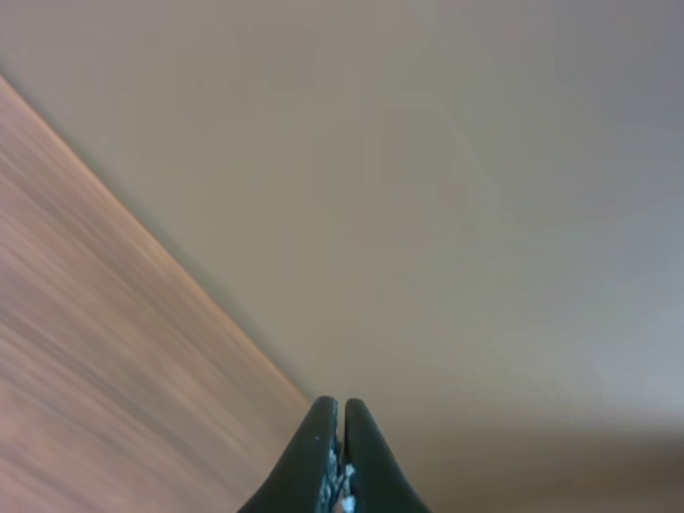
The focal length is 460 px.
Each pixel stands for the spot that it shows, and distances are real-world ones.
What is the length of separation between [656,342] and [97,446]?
2.548 ft

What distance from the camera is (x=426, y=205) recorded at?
1.989ft

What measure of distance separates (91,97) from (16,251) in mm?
210

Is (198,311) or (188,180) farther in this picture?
(198,311)

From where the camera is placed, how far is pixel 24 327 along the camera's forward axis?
1.487 ft

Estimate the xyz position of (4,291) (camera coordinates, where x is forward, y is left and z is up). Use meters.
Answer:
(0.451, 0.330, -0.034)

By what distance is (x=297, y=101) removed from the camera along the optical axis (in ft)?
1.78

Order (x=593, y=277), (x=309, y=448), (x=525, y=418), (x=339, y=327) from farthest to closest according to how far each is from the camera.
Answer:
1. (x=525, y=418)
2. (x=339, y=327)
3. (x=593, y=277)
4. (x=309, y=448)

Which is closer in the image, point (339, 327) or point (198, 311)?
point (198, 311)

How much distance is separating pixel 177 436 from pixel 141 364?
0.10 metres

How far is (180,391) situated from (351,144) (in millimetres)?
378

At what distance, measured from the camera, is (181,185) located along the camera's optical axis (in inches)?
24.48

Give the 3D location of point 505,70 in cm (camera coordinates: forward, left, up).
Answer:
(50.2, -17.9, 20.4)

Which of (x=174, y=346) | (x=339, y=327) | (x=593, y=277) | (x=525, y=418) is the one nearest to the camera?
(x=174, y=346)

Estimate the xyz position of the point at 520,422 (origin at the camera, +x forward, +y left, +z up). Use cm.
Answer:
(83.7, -32.7, -30.4)

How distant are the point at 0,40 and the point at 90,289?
307 millimetres

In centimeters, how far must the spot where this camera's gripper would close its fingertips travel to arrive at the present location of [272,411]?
67.4

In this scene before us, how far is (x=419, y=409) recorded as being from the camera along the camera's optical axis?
2.755 ft

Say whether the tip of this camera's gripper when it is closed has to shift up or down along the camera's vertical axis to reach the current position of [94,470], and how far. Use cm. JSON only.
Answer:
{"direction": "down", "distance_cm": 17.8}

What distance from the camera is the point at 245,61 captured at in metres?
0.52

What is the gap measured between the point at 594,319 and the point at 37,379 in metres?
0.72

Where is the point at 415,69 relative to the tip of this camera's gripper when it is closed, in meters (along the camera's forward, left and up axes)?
(0.416, -0.082, 0.242)

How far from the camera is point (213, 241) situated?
669 mm

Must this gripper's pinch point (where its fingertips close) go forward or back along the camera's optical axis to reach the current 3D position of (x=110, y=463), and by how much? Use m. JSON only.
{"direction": "forward", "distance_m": 0.374}

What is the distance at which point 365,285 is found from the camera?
68.9 centimetres

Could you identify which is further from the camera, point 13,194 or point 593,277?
point 593,277

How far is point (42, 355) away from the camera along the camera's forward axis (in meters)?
0.46
